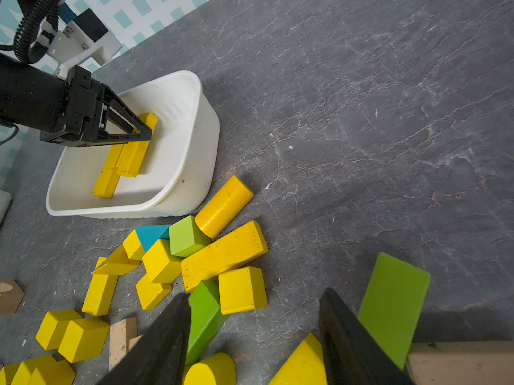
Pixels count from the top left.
<question>Which way is the white tub at (x=168, y=190) from the gripper, left or right?</question>
<answer>left</answer>
<question>how much left or right till im lined up with the yellow cylinder at (x=234, y=194)</question>
<answer>1.9 cm left</answer>
<question>Relative to the gripper, how far over to the left or right is the yellow cube at (x=241, y=284)?</question>
<answer>1.0 cm left</answer>
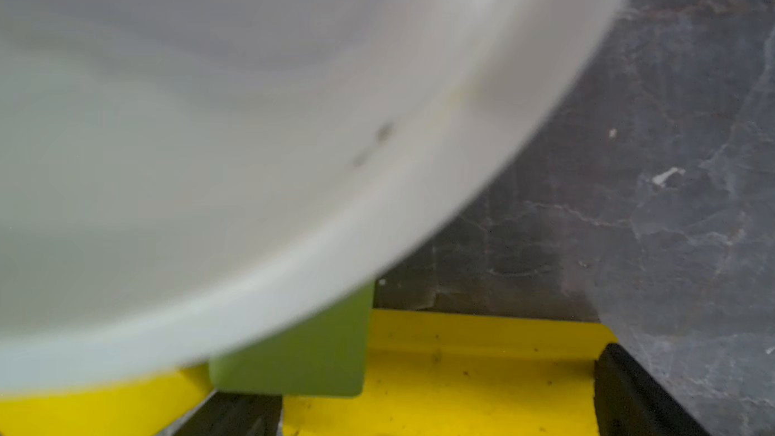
<question>how much left or right till im lined up with the yellow bar at (x=466, y=381)</question>
<answer>0.8 cm right</answer>
